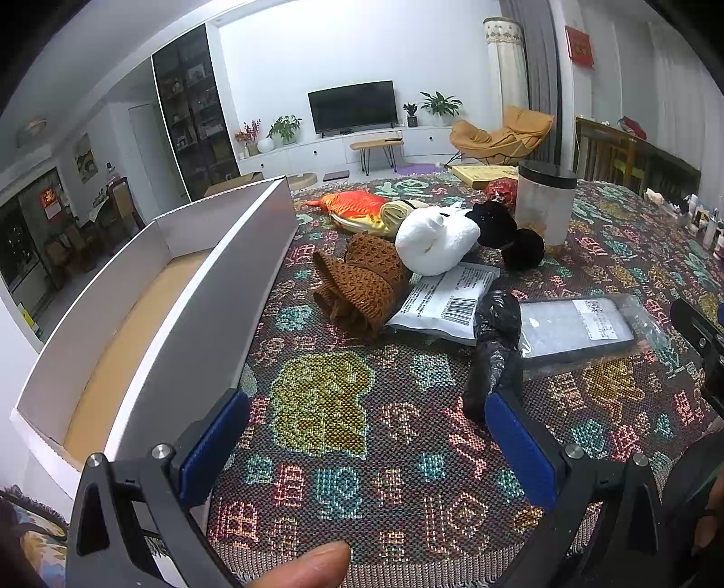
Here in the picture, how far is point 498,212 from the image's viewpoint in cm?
29.3

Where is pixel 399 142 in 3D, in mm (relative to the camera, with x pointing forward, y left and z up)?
(2421, -335, 1695)

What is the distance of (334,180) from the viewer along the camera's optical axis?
105.98 inches

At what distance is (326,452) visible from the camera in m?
0.218

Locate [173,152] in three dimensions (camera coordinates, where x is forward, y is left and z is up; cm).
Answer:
(259.0, 251.9, 210.2)

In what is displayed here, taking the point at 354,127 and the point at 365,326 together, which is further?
the point at 354,127

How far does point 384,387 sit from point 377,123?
10.450 feet

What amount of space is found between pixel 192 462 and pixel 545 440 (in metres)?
0.103

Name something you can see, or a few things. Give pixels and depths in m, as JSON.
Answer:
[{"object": "jar", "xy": [545, 203], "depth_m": 0.309}, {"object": "box", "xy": [135, 308], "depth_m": 0.434}]

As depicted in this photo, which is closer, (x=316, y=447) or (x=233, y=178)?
(x=316, y=447)

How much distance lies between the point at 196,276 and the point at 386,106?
3.162m

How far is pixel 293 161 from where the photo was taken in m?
2.794

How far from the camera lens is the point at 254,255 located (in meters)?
0.346

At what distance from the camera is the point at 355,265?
32.5 cm

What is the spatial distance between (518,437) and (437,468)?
0.146 metres

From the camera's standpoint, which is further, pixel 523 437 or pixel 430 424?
pixel 430 424

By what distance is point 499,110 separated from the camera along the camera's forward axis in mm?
2240

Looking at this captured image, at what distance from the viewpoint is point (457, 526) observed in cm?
15.6
